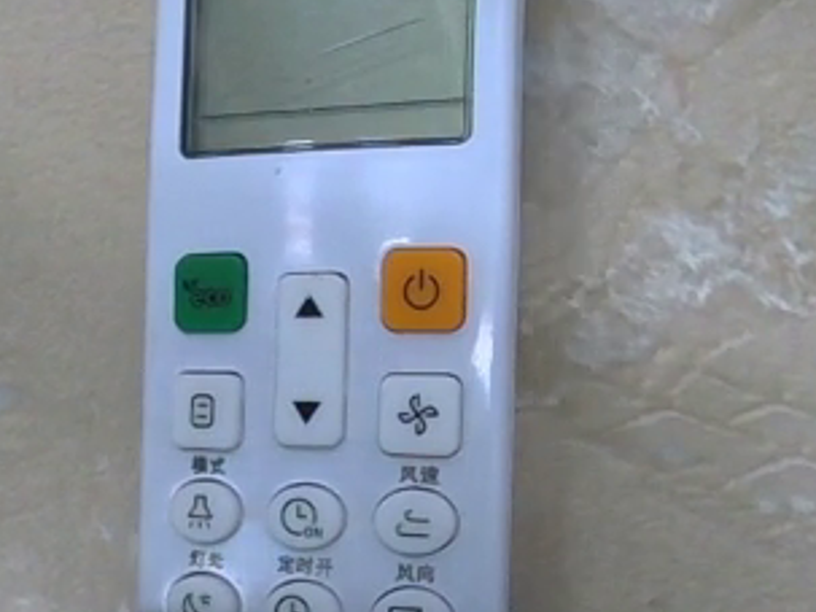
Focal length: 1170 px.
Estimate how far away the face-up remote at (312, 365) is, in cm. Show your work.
Real span ≈ 4.3 cm
Edge pixels: (147, 361), (513, 372)
Apparent span = √((513 - 147)² + (372 - 361)²) = 366 px
Distance from the camera = focal length · real span / apparent span = 1170 · 4.3 / 366 = 13.7 cm
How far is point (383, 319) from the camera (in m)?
0.131
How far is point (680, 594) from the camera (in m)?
0.148
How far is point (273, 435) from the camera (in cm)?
13.4
